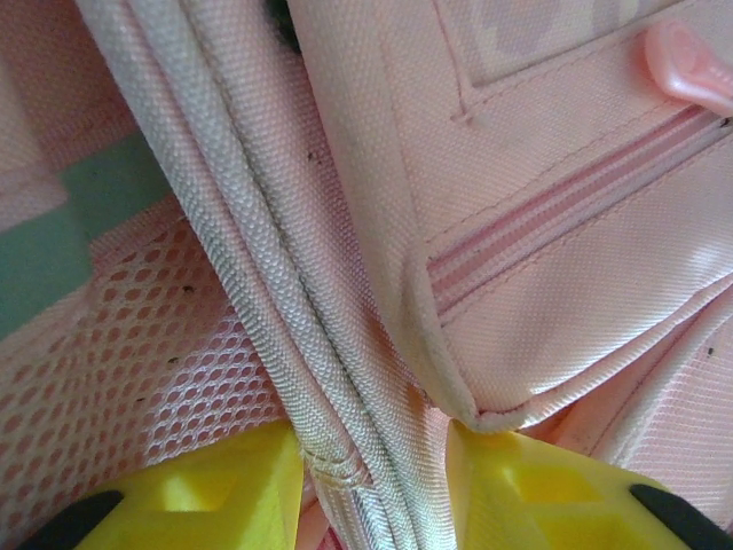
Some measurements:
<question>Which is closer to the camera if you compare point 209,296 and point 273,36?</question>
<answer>Point 273,36.</answer>
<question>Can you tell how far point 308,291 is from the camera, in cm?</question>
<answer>7.0 centimetres.</answer>
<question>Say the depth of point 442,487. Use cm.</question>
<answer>9.2 centimetres.</answer>
